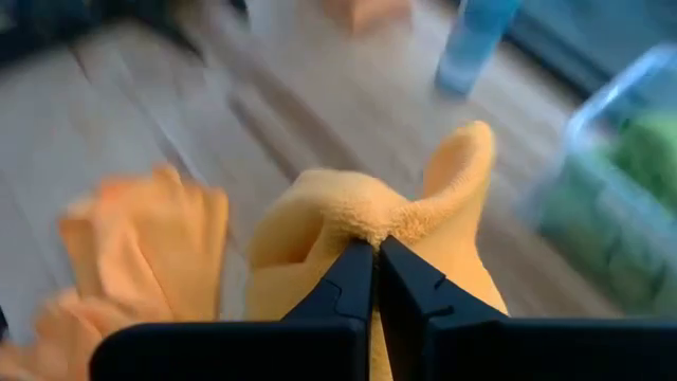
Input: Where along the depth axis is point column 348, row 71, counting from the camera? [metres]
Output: 0.511 metres
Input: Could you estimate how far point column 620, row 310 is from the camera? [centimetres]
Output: 37.7 centimetres
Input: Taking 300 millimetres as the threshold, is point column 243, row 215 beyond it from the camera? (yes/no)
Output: yes
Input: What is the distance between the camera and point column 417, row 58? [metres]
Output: 0.527 metres
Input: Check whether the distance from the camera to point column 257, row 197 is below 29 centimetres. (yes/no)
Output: no
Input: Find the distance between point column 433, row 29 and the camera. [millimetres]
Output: 557 millimetres
